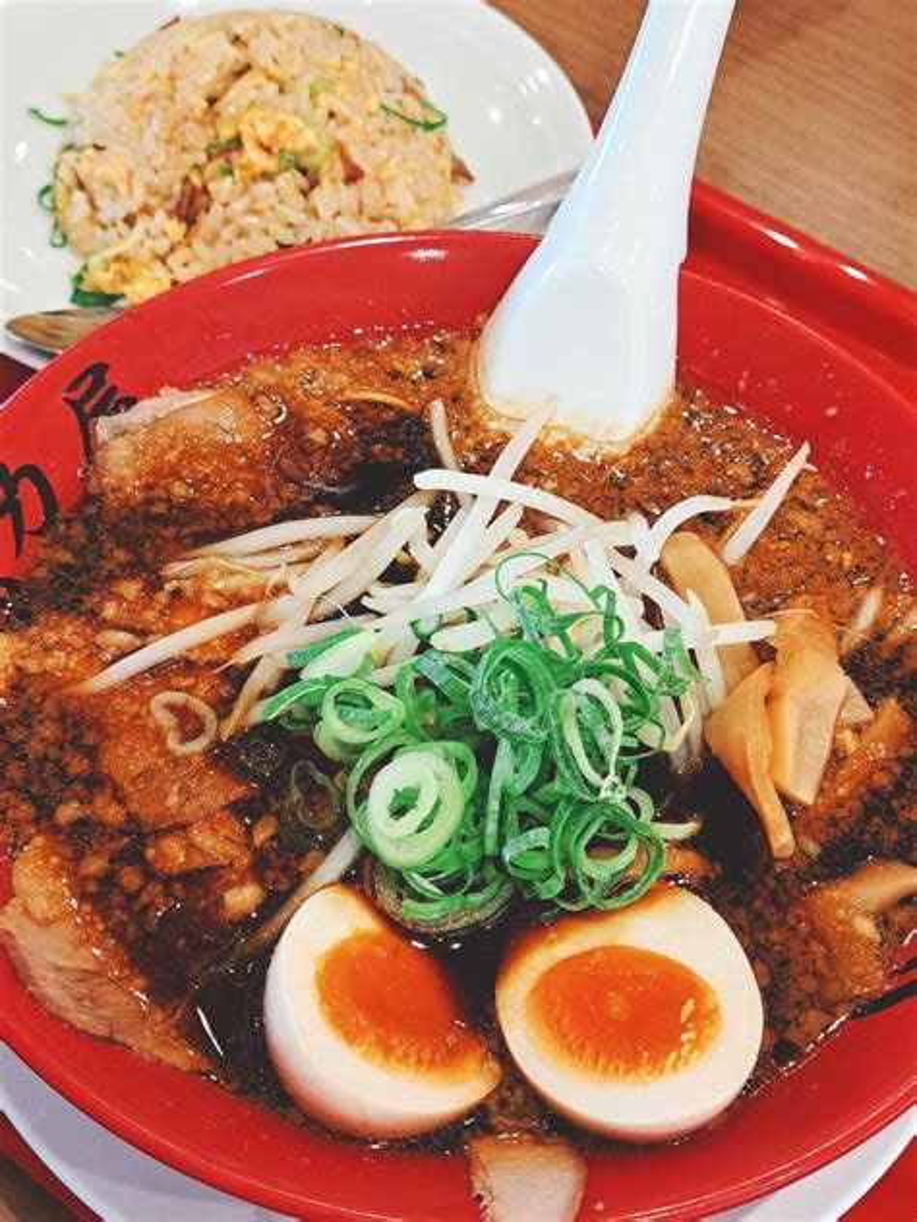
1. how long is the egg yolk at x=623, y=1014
Approx. 1.4 in
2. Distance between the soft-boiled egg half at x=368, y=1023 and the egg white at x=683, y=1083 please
Approx. 2.4 in
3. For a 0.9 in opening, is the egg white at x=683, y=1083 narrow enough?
No
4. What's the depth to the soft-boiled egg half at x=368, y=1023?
Approx. 13.4 in
